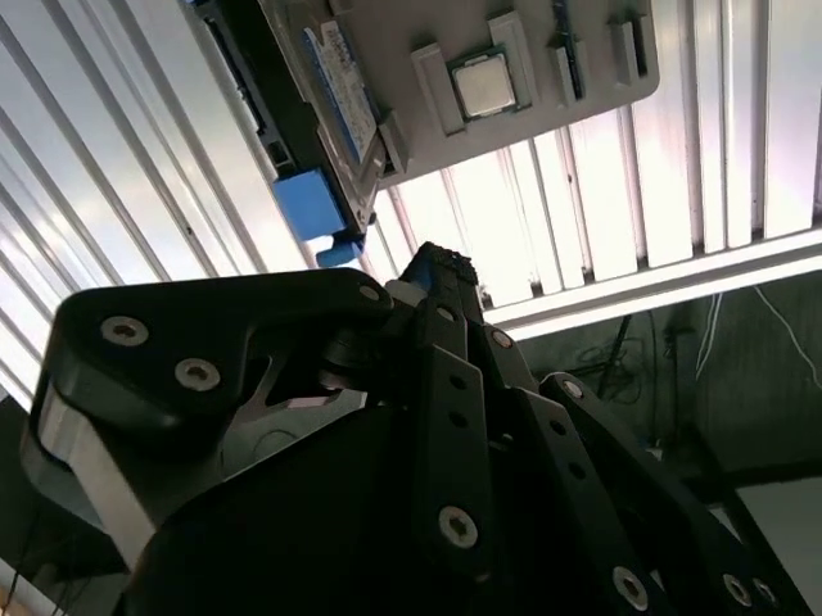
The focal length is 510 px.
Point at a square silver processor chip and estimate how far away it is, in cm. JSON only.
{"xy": [483, 80], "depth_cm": 30.4}
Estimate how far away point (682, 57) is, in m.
0.308
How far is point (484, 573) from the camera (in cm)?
6.0
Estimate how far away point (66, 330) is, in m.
0.069
